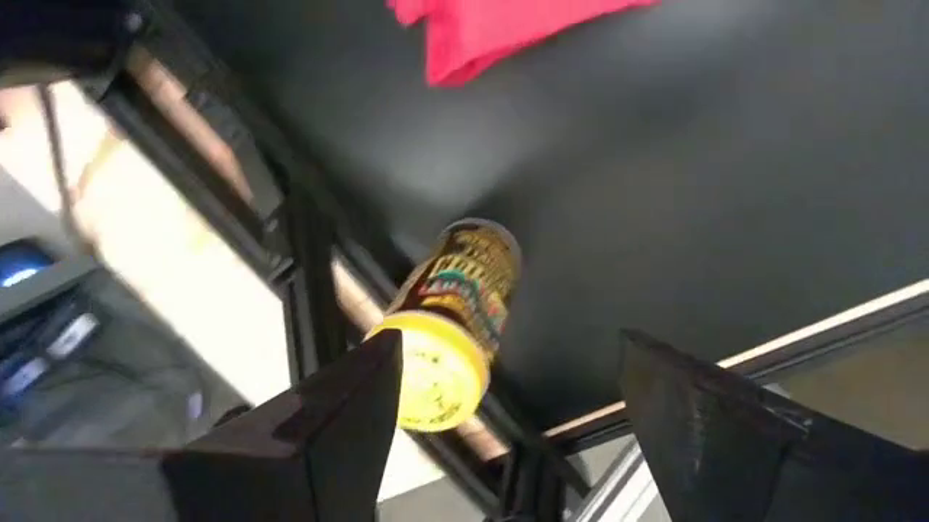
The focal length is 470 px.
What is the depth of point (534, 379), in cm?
29.8
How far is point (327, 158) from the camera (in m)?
0.259
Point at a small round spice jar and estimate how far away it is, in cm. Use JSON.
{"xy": [455, 322], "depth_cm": 17.2}
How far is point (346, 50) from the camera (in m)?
0.229
